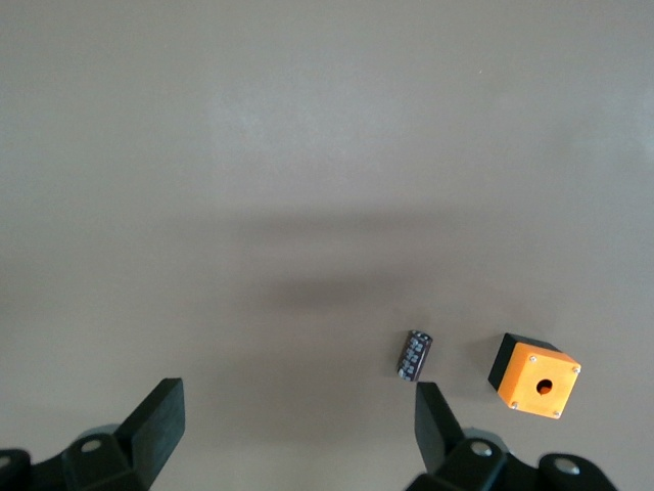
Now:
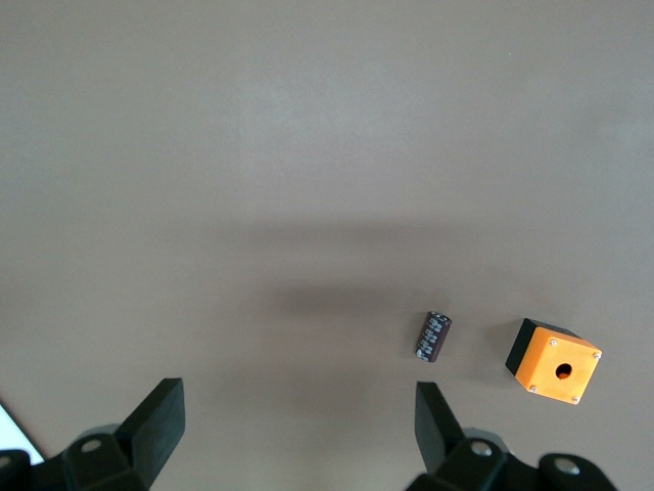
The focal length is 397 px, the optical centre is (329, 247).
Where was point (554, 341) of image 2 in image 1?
[533, 357]
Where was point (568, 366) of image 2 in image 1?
[549, 382]
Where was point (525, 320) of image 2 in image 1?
[506, 335]
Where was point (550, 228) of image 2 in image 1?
[527, 244]
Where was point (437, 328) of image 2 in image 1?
[418, 348]
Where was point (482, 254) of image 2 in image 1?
[461, 271]
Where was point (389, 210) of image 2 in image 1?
[366, 231]
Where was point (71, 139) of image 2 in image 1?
[37, 170]
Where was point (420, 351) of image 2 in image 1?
[402, 371]
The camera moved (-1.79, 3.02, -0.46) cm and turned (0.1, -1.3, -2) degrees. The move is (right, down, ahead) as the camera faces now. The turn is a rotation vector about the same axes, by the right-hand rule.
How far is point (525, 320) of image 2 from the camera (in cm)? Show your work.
Same point in image 1: (506, 335)
Lens distortion: small
Corrected for the turn = (506, 335) rotated by (-0.1, 1.3, 2) degrees = (514, 343)
Disparity in y = 343 - 320 = 23 px
Pixels from centre = 343 - 247 = 96 px
Depth = (focal length * move down - pixels from centre * move ahead) / disparity = (397 * 3.02 - 96 * (-0.46)) / 23 = (1198.94 - (-44.16)) / 23 = 1243.1 / 23 = 54.0 cm
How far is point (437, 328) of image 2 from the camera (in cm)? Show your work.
Same point in image 1: (418, 348)
Lens distortion: small
Corrected for the turn = (418, 348) rotated by (-0.1, 1.3, 2) degrees = (424, 352)
Disparity in y = 352 - 328 = 24 px
Pixels from centre = 352 - 247 = 105 px
Depth = (focal length * move down - pixels from centre * move ahead) / disparity = (397 * 3.02 - 105 * (-0.46)) / 24 = (1198.94 - (-48.3)) / 24 = 1247.24 / 24 = 52.0 cm
